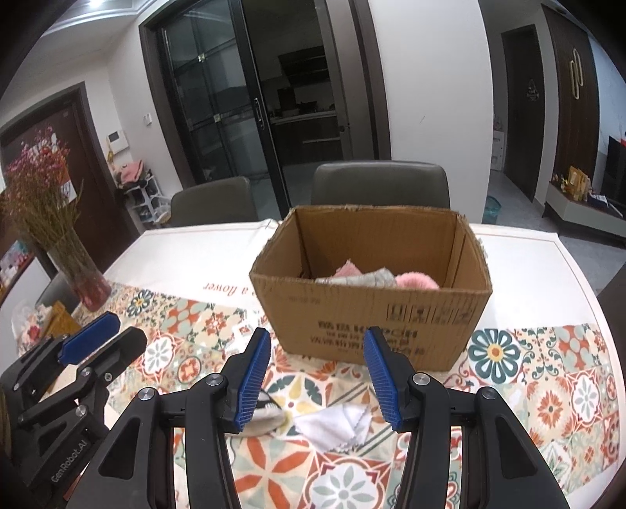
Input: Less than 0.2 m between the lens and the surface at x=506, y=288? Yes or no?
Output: no
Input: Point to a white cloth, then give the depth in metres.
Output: x=337, y=425, 0.226 m
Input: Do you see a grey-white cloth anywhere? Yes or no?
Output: yes
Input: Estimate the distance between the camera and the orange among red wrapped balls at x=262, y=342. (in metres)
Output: I can't spot any orange among red wrapped balls.
